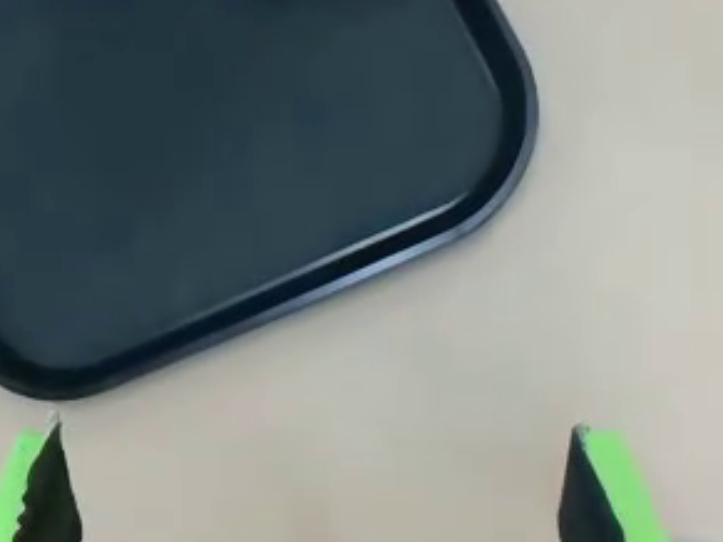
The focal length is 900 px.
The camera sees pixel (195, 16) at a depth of 37.6 centimeters.
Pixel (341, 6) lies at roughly 36.8 centimeters from the camera.
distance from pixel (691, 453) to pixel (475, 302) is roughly 10.4 centimeters
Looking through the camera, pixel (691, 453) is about 32.9 centimeters away.
